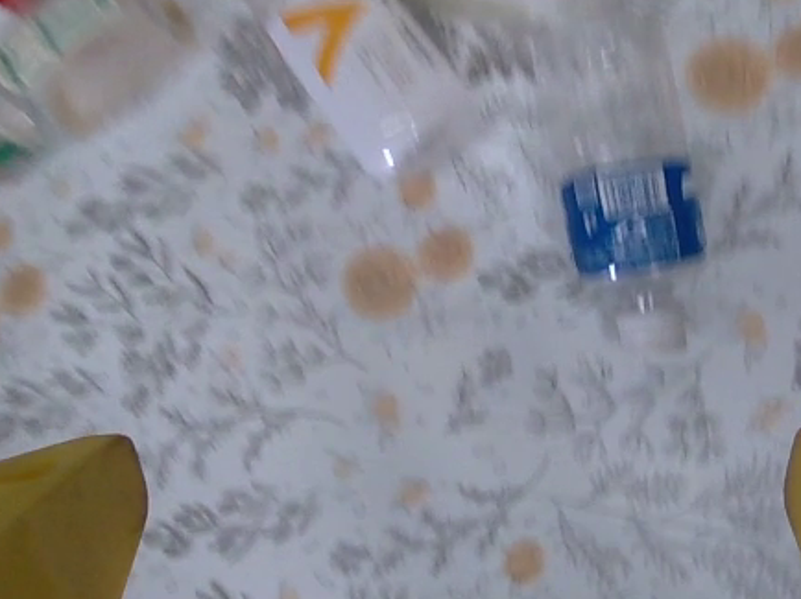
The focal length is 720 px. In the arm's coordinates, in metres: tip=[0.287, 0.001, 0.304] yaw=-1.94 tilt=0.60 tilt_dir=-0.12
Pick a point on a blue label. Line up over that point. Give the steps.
Blue label: pixel (633, 212)
Spot straight below the gripper: (555, 338)
Offset right in the picture ≈ 0.039 m
Offset up in the picture ≈ 0.058 m
Picture right, in the arm's axes = (cos(yaw), sin(yaw)) = (cos(-1.94), sin(-1.94)) = (-0.361, -0.933)
Picture up, in the arm's axes = (-sin(yaw), cos(yaw)) = (0.933, -0.361)
Move = offset right × picture right + offset up × picture up = 0.039 × (-0.361, -0.933) + 0.058 × (0.933, -0.361) = (0.040, -0.057) m
Goal = tip + move = (0.287, 0.001) + (0.040, -0.057) = (0.327, -0.056) m
Length of the move = √(0.040² + (-0.057)²) = 0.070 m
Already lined up (within 0.02 m)? 0.070 ≥ 0.02, so no
